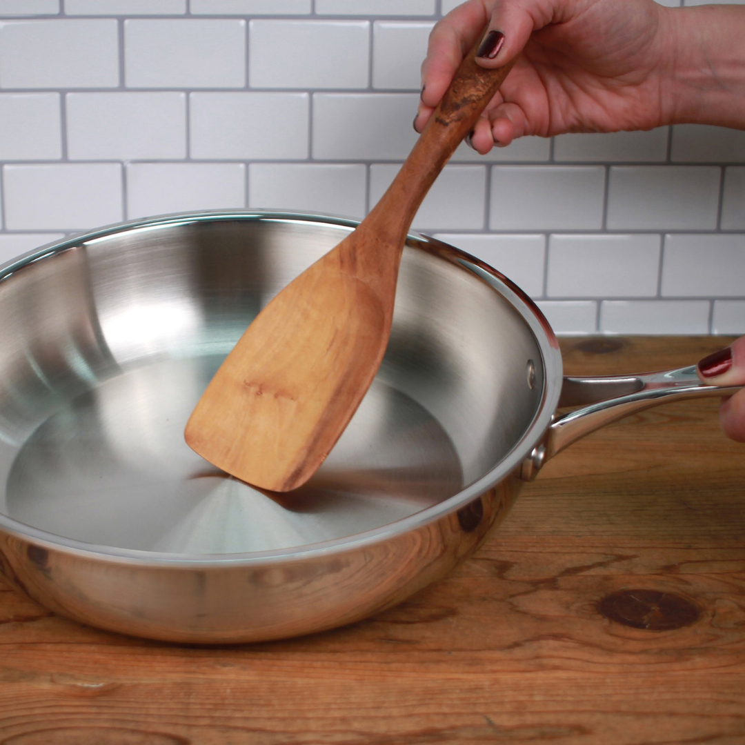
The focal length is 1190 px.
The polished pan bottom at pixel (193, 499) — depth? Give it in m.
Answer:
about 0.577 metres
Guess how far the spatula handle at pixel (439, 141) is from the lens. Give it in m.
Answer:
about 0.599 metres
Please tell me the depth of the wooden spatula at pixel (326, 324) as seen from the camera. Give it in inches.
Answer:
about 24.5 inches
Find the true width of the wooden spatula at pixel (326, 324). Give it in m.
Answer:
about 0.062 metres
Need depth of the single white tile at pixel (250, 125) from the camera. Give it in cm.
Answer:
about 74.9 centimetres
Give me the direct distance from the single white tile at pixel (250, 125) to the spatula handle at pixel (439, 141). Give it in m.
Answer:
about 0.191 metres
